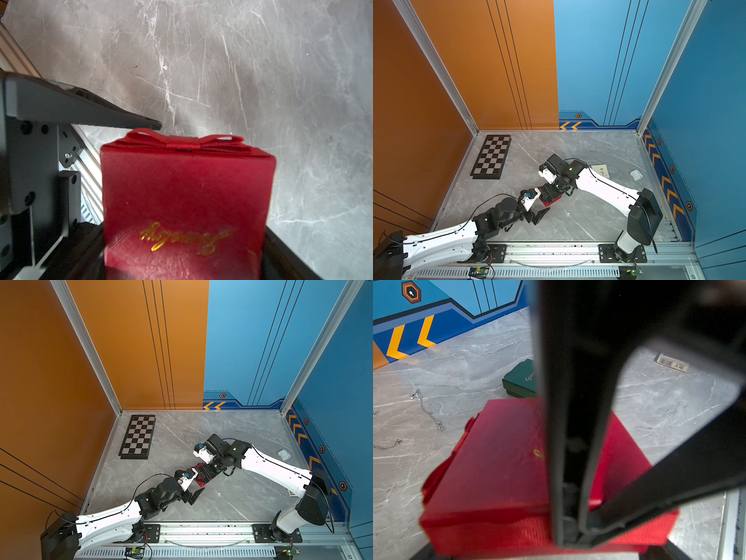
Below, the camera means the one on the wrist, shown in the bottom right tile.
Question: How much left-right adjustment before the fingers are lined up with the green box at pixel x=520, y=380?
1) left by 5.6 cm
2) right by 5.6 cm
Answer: 1) left by 5.6 cm

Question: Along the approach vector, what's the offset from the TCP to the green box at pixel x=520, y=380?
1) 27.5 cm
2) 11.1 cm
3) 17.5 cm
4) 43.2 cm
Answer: 1) 27.5 cm

